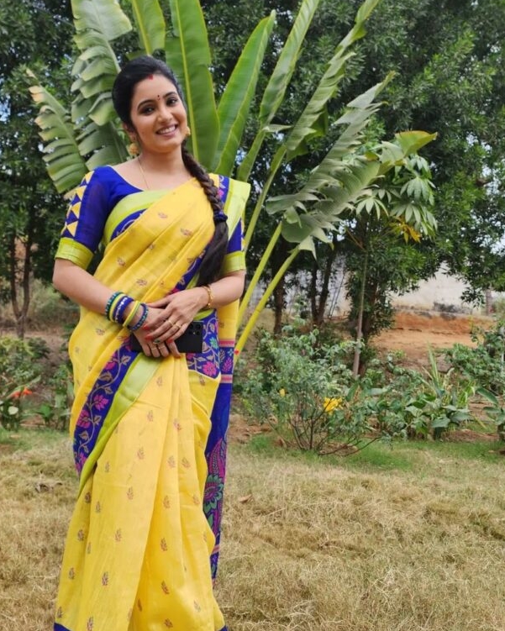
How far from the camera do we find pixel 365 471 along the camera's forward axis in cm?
441

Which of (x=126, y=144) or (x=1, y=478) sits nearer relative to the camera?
(x=1, y=478)

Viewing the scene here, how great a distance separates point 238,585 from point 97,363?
1.33m

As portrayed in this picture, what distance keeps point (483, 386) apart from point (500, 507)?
7.70ft

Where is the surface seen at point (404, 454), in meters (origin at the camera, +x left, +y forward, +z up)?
(-1.29, 5.00, -1.18)

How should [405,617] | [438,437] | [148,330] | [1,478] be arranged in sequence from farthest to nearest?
[438,437] → [1,478] → [405,617] → [148,330]

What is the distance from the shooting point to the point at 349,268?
812 centimetres

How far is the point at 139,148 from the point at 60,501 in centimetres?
243

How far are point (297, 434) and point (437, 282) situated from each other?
1197cm

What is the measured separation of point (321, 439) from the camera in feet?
16.4

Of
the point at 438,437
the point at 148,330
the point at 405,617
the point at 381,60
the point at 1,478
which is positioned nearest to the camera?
the point at 148,330

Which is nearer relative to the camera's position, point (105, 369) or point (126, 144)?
point (105, 369)

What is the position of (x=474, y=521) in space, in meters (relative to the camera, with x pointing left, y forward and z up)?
(-1.27, 3.35, -1.18)

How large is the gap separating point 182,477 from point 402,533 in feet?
6.47

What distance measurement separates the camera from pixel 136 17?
13.3ft

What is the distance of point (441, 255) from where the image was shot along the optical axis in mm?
7567

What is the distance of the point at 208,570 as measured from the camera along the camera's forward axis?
5.20 feet

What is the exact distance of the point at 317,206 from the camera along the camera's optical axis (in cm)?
517

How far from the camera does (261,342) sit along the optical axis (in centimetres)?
573

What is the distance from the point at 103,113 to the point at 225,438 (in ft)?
9.52

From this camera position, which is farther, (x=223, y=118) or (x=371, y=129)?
(x=371, y=129)

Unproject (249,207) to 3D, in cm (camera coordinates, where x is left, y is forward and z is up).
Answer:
(5, 714, 128)

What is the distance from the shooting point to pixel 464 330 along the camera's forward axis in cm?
1485
